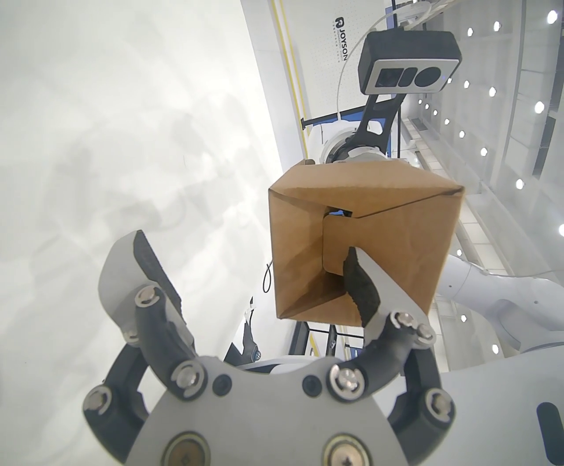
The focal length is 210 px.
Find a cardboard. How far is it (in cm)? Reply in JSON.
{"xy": [406, 209], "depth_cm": 10.8}
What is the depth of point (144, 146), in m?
0.229
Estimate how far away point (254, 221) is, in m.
0.464
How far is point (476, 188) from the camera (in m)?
4.650
